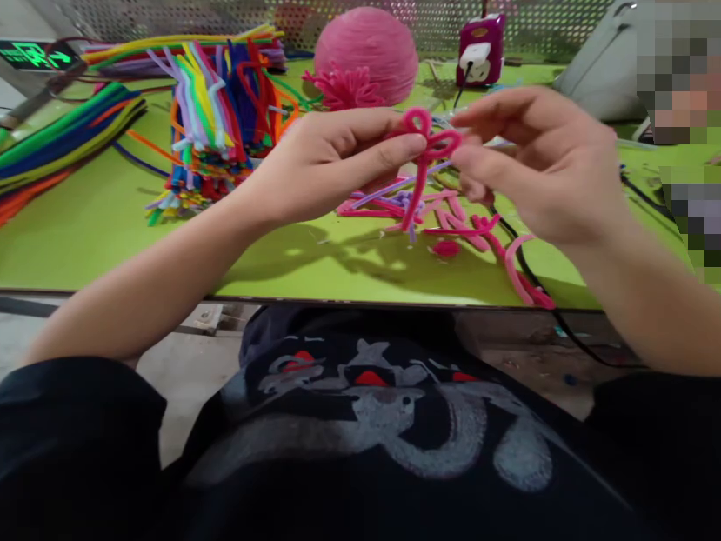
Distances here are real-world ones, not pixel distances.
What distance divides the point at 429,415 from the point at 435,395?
0.02 m

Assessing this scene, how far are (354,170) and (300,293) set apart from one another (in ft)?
0.50

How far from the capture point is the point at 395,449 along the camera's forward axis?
174 mm

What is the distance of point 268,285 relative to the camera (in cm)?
25.0

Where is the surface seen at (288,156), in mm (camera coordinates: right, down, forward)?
(-41, -85, 147)

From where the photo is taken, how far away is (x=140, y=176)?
1.068ft

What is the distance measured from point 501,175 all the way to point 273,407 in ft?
0.79

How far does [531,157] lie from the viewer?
16.5cm

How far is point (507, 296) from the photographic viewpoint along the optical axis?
252 mm

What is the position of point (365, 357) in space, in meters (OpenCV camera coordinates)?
(0.004, 0.123, 0.303)

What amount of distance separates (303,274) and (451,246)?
0.15 meters

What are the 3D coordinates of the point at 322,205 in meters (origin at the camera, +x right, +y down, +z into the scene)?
(-0.023, -0.052, 0.159)

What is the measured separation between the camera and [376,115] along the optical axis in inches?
5.63

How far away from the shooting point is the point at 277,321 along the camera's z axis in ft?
1.35

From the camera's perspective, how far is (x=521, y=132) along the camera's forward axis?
6.23 inches

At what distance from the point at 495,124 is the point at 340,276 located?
0.18 metres

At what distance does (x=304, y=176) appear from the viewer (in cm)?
14.7
